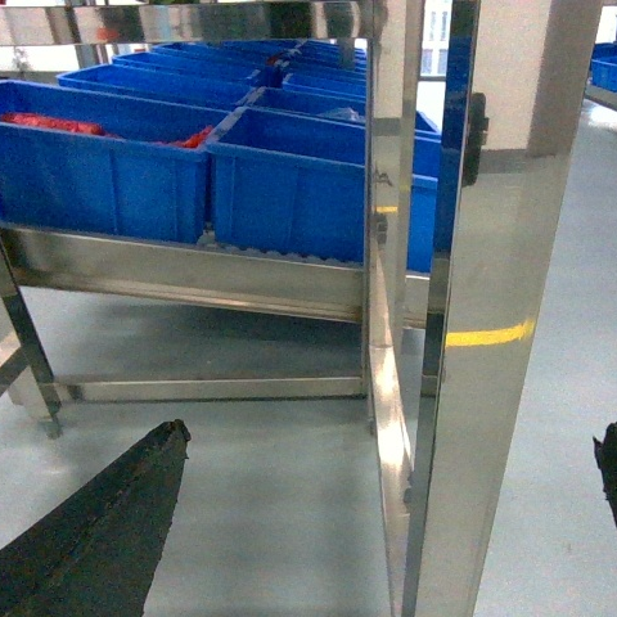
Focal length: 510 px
Query: In the left-right direction, how far is the rack post located at <463, 321> from the fingers in meters? Roughly is fine. Just the number. Use signs: + is right.
Result: 0.04
Query: What distance along the pointing axis separates the jaws from the rack post located at <463, 321> in meters? Roughly is fine. Just the number.
Result: 0.11
